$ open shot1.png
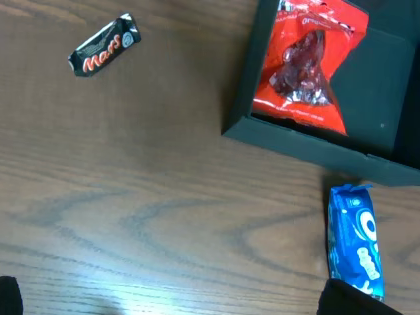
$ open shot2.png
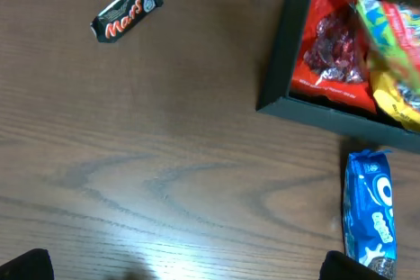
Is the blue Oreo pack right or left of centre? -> Right.
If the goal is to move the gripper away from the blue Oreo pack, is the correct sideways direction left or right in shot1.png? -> Left.
